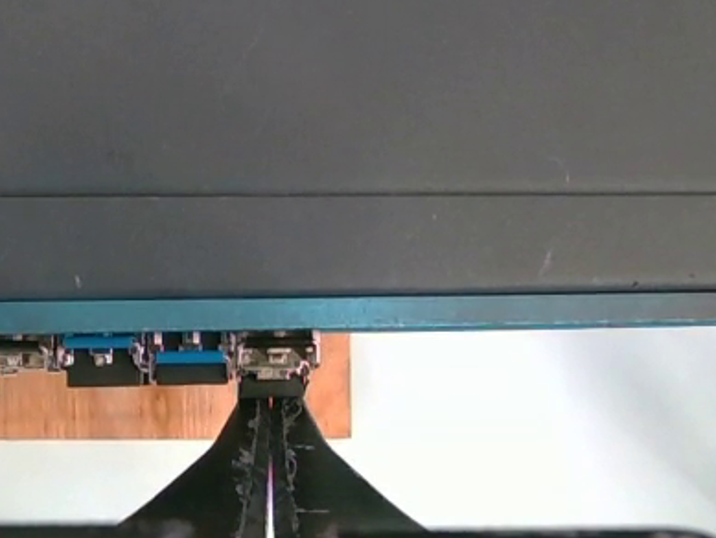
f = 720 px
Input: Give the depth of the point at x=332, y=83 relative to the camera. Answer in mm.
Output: about 115 mm
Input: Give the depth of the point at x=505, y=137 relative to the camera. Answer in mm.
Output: about 119 mm
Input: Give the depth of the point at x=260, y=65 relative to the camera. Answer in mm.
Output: about 113 mm
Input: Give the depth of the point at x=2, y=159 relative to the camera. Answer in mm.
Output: about 104 mm
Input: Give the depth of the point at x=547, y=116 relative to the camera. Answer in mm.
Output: about 120 mm
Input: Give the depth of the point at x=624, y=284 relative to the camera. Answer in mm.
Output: about 118 mm
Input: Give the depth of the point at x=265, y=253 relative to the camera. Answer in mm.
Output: about 109 mm
